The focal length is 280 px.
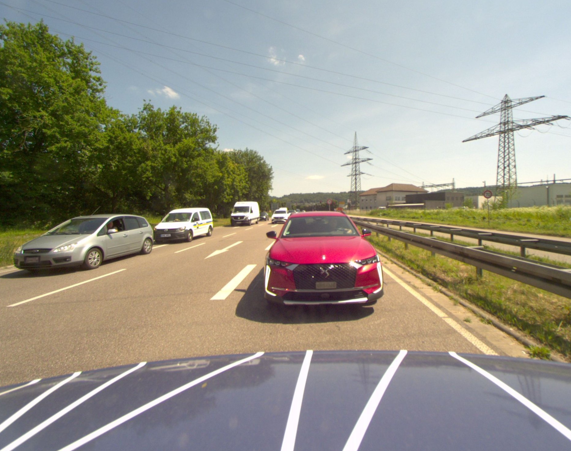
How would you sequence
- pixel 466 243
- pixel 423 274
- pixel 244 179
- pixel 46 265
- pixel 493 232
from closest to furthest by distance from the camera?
pixel 423 274 → pixel 46 265 → pixel 466 243 → pixel 493 232 → pixel 244 179

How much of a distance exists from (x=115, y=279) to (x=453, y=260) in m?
8.15

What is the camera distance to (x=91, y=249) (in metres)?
8.45

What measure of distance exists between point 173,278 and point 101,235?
3.26 meters

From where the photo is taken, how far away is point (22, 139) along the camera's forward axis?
19.6 metres

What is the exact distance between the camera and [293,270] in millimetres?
3899

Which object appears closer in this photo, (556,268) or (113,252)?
(556,268)

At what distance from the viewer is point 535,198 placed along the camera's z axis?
32.2 m

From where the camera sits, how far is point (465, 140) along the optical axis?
57881mm

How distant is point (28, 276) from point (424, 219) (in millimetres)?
39503

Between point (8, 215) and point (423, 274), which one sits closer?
point (423, 274)

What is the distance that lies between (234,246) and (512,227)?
2189 centimetres

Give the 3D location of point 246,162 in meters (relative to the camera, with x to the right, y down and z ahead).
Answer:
(-7.33, -12.40, 54.87)

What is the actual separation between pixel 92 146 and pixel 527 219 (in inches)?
1431

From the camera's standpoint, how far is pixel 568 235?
15270 mm

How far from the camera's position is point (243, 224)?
2858 cm

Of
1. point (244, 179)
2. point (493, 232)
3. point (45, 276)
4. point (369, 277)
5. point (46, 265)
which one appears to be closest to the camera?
point (369, 277)

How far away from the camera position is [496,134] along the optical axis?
52215 millimetres

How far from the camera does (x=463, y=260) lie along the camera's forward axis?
188 inches

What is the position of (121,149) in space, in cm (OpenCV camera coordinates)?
(-1281, -602, 2302)

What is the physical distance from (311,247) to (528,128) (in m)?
64.9

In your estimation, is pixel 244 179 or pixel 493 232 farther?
pixel 244 179

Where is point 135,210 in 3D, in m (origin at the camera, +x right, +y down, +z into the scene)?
(-19.86, -2.15, 39.43)
